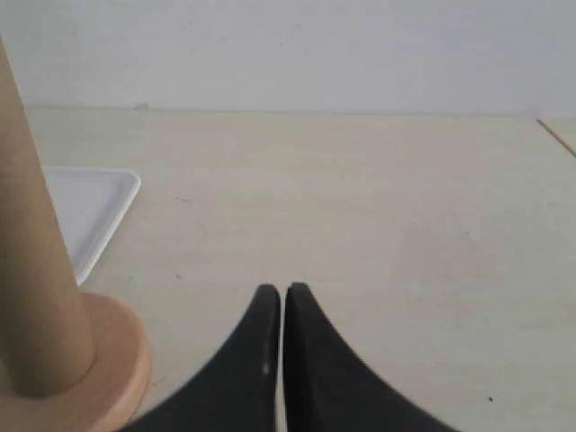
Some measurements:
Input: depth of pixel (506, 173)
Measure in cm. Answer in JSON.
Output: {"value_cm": 52.5}
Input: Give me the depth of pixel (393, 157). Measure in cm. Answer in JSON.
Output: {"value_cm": 55.6}
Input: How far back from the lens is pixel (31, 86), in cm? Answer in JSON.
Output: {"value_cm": 65.3}
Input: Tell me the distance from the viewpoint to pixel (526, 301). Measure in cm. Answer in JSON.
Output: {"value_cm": 35.4}
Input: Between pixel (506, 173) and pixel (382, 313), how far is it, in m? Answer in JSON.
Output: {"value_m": 0.285}
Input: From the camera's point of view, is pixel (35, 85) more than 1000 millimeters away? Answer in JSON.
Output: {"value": false}
